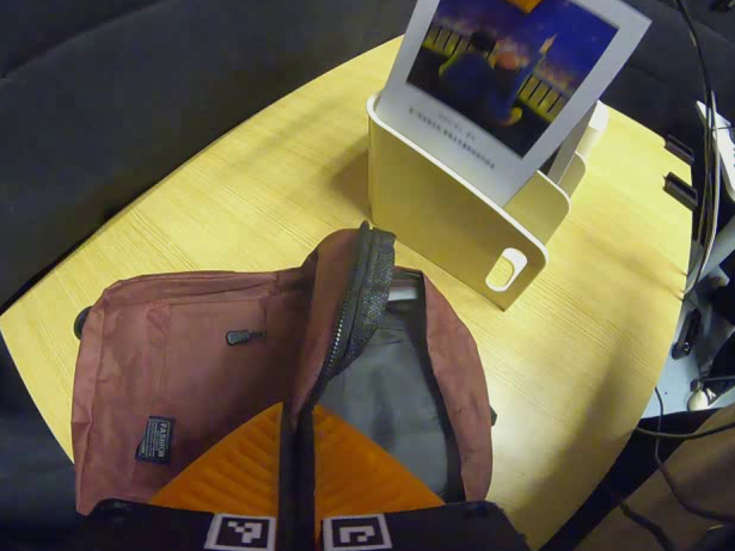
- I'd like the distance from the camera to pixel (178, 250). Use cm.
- I'd say 46.4 centimetres.
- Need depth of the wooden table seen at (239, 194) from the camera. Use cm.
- I'd estimate 51.6 centimetres.
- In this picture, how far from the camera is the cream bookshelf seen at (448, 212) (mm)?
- Depth: 385 millimetres.
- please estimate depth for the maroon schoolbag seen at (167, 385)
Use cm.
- The maroon schoolbag seen at (167, 385) sits about 28.8 centimetres away.
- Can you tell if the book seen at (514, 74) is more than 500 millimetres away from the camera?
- No
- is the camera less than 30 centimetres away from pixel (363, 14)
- No
